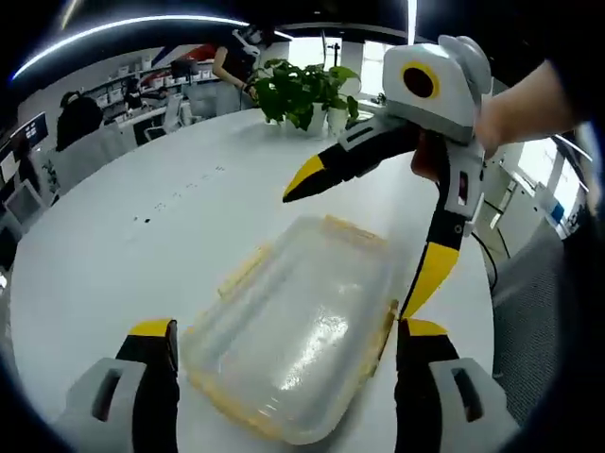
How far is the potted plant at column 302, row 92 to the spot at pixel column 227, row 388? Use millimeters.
They're about 666mm apart.

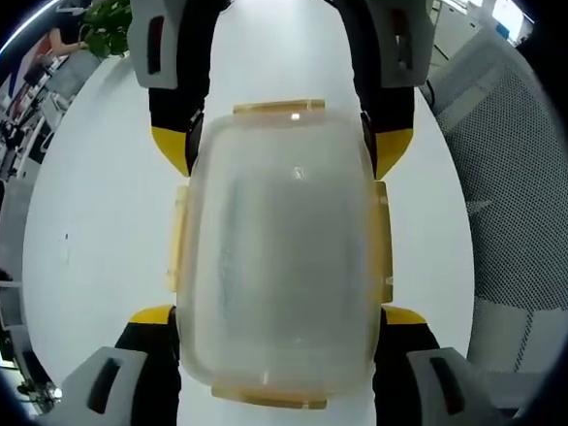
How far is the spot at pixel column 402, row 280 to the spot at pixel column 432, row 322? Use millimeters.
They're about 57mm apart.

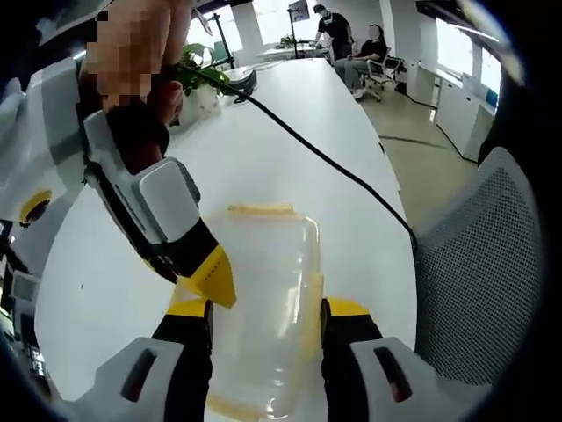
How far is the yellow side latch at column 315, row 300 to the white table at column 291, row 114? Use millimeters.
They're about 432mm apart.

